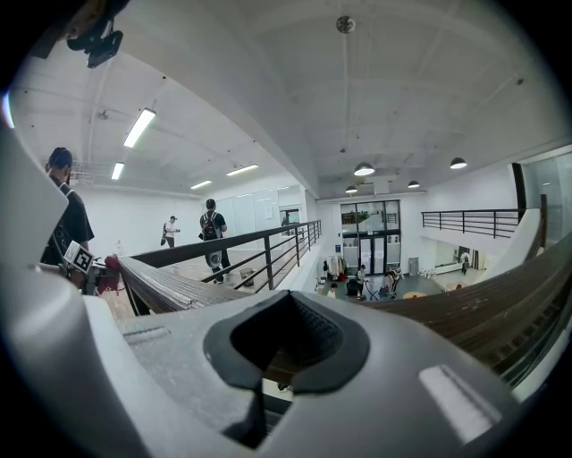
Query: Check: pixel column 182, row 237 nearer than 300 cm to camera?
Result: No
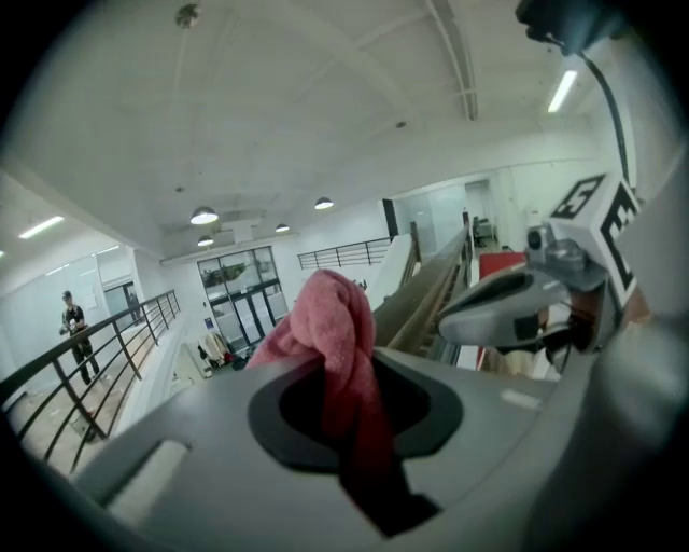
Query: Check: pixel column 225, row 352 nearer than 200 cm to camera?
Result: No
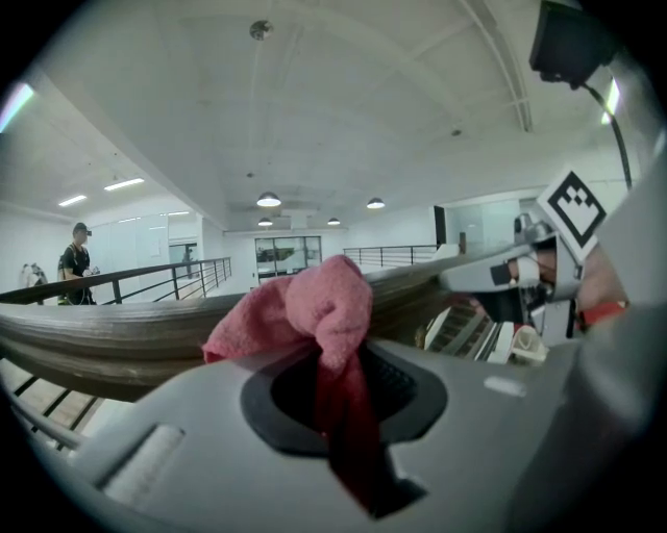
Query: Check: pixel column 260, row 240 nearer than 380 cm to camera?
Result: No
